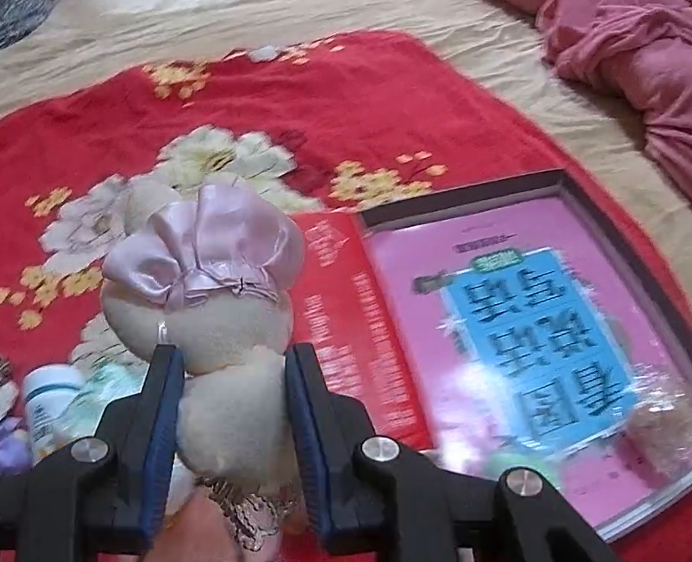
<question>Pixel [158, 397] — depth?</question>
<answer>Approx. 93 mm</answer>
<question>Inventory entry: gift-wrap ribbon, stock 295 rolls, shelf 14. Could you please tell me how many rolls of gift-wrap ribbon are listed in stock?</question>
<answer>The entry lists 295 rolls of gift-wrap ribbon in stock.</answer>
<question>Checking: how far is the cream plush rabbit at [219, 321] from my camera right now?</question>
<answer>Approx. 121 mm</answer>
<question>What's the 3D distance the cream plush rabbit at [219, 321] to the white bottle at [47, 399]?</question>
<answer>Approx. 225 mm</answer>
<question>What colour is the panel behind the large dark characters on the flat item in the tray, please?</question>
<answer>Light blue</answer>
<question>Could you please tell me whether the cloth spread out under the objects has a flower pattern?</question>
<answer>Yes, the cloth has a flower pattern.</answer>
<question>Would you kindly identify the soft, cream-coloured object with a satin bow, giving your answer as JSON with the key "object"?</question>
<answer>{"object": "plush toy"}</answer>
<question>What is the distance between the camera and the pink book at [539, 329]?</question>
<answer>Approx. 342 mm</answer>
